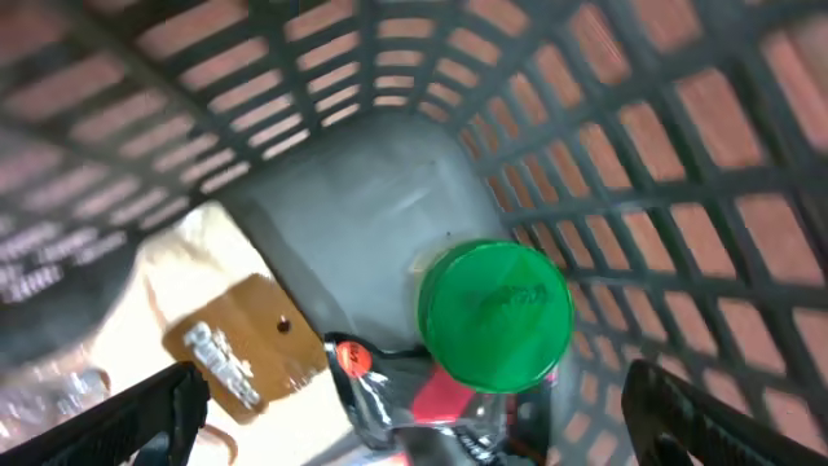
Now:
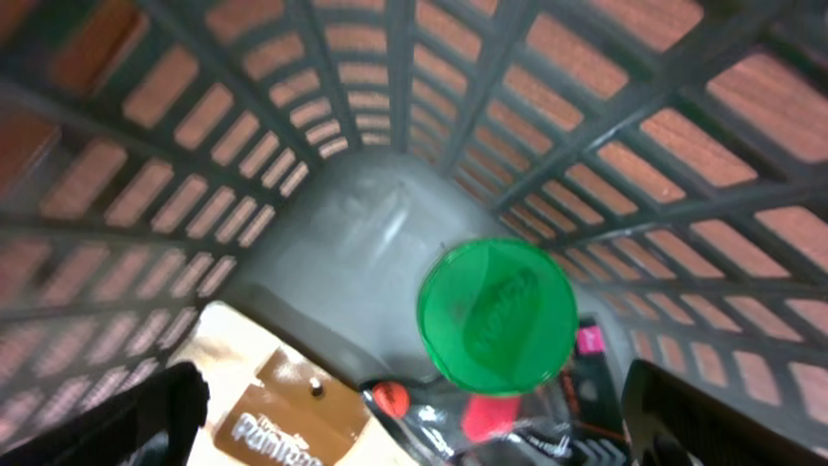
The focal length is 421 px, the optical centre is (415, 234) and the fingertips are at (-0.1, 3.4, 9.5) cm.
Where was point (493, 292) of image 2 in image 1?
[505, 293]
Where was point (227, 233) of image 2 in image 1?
[258, 139]
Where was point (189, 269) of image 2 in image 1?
[207, 160]
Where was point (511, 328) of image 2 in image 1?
[510, 331]
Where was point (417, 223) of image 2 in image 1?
[433, 204]
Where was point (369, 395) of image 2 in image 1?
[331, 348]
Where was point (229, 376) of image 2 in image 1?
[202, 280]
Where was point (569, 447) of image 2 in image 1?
[493, 455]
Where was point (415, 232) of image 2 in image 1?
[428, 212]
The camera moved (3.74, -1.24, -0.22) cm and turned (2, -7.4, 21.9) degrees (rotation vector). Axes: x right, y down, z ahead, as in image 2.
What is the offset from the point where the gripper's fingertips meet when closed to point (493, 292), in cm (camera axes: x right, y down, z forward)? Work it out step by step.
Match in image 1: (505, 293)
Lens distortion: small
Without the rotation = (505, 293) rotated by (-2, 7.4, -21.9) degrees = (582, 260)
Disparity in x = 582 − 493 = 89 px
Pixels from centre = 582 − 415 = 167 px
Depth = (focal length × move right − pixels from centre × move ahead) / disparity = (421 × 3.74 − 167 × (-0.22)) / 89 = (1574.54 − (-36.74)) / 89 = 1611.28 / 89 = 18.1 cm
Right of the camera = (x − centre x) × depth / focal length = (493 − 415) × 18.1 / 421 = 3.4 cm
Down from the camera = (y − centre y) × depth / focal length = (292 − 234) × 18.1 / 421 = 2.5 cm
From the fingertips = (right, down, depth) − fingertips = (3.4, 2.5, 18.1) − (-0.1, 3.4, 9.5) = (3.5, -0.9, 8.6) cm
Would the fingertips close on that exact spot? no
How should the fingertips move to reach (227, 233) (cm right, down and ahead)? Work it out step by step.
Match in image 1: (258, 139)
Lens distortion: small
Without the rotation = (258, 139) rotated by (-2, 7.4, -21.9) degrees = (297, 210)
Disparity in x = 297 − 227 = 70 px
Pixels from centre = 297 − 415 = -118 px
Depth = (focal length × move right − pixels from centre × move ahead) / disparity = (421 × 3.74 − (-118) × (-0.22)) / 70 = (1574.54 − 25.96) / 70 = 1548.58 / 70 = 22.1 cm
Right of the camera = (x − centre x) × depth / focal length = (227 − 415) × 22.1 / 421 = -9.9 cm
Down from the camera = (y − centre y) × depth / focal length = (233 − 234) × 22.1 / 421 = -0.1 cm
From the fingertips = (right, down, depth) − fingertips = (-9.9, -0.1, 22.1) − (-0.1, 3.4, 9.5) = (-9.8, -3.5, 12.6) cm
Would the fingertips close on that exact spot? no
